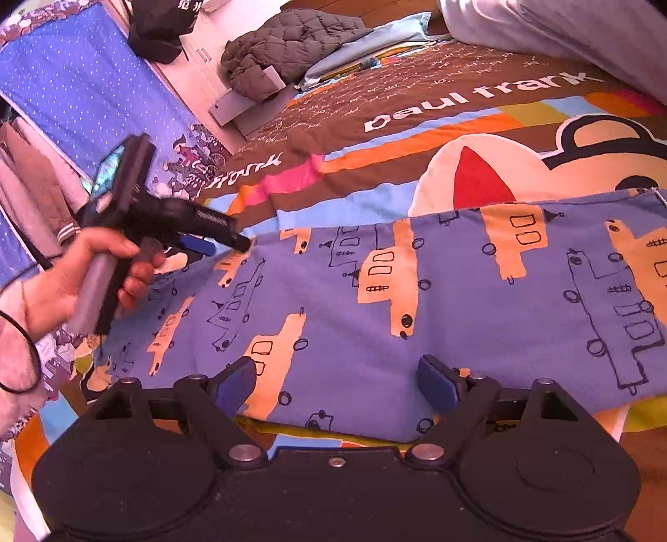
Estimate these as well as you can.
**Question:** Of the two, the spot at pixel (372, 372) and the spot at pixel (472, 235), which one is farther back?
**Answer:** The spot at pixel (472, 235)

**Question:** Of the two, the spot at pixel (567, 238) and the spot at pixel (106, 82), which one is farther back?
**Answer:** The spot at pixel (106, 82)

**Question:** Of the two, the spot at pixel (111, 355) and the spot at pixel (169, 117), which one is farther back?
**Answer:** The spot at pixel (169, 117)

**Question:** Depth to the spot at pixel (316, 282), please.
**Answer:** 232mm

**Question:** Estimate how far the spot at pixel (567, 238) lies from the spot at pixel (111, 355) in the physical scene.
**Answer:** 476mm

